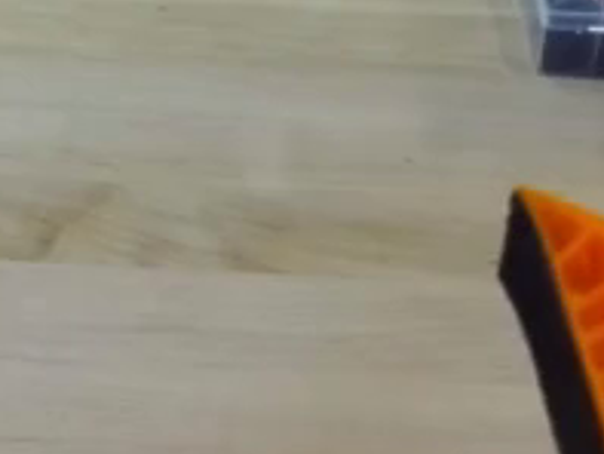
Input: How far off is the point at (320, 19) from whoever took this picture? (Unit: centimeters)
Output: 53.2 centimeters
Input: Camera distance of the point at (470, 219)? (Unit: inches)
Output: 17.0 inches
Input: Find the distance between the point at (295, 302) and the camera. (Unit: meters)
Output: 0.396 meters
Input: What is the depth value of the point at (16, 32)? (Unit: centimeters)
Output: 51.4 centimeters
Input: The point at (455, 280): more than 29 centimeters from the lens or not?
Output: yes
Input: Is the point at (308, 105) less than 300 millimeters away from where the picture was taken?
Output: no
